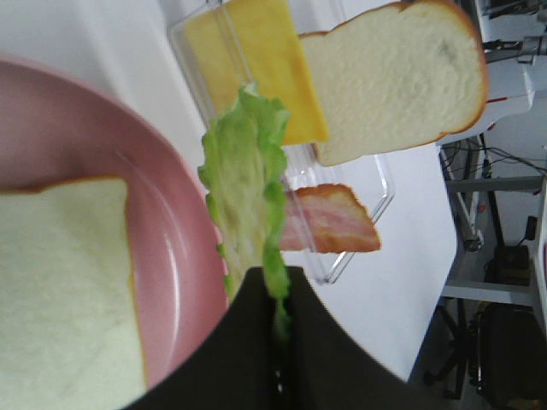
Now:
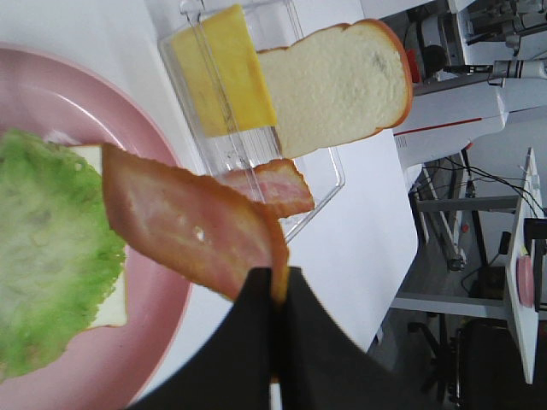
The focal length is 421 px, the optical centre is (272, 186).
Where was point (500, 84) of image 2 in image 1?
[530, 62]
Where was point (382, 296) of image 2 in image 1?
[423, 309]
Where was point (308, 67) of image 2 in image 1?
[353, 57]
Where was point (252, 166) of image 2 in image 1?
[293, 188]
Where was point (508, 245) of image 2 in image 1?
[535, 231]
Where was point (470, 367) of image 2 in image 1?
[490, 352]
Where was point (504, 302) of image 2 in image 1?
[530, 289]
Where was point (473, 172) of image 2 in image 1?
[492, 152]
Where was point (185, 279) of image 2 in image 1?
hidden
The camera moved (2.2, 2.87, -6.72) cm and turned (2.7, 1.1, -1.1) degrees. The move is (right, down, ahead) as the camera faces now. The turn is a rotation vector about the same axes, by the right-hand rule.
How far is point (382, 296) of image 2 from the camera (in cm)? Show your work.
In image 1: (423, 309)
Lens distortion: small
With the camera's turn undone = (423, 309) rotated by (-2.7, -1.1, 1.1) degrees = (414, 333)
Shift in y = 333 − 296 = 37 px
Pixels from centre = 333 − 186 = 147 px
Depth = (focal length × move down − pixels from centre × move ahead) ÷ shift = (421 × 2.87 − 147 × (-6.72)) ÷ 37 = (1208.27 − (-987.84)) ÷ 37 = 2196.11 ÷ 37 = 59.4 cm
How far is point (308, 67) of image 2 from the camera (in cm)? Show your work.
In image 1: (353, 57)
Lens distortion: small
With the camera's turn undone = (353, 57) rotated by (-2.7, -1.1, 1.1) degrees = (346, 80)
Shift in x = 346 − 308 = 38 px
Pixels from centre = 346 − 272 = 74 px
Depth = (focal length × move right − pixels from centre × move ahead) ÷ shift = (421 × 2.2 − 74 × (-6.72)) ÷ 38 = (926.2 − (-497.28)) ÷ 38 = 1423.48 ÷ 38 = 37.5 cm
